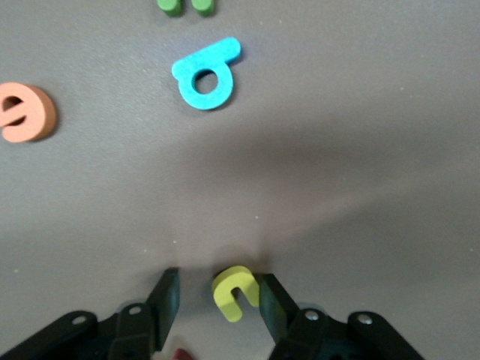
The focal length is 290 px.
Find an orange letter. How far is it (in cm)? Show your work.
Position in the image: (26, 112)
Edges: (28, 85), (28, 141)
Size in pixels = 141 - 85 = 56 px
Real size ≈ 2.5 cm
Distance from the camera = focal length · real size / size in pixels = 290 · 2.5 / 56 = 12.9 cm
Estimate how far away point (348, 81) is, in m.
0.135
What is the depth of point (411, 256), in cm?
15.3
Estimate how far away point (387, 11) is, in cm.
12.9
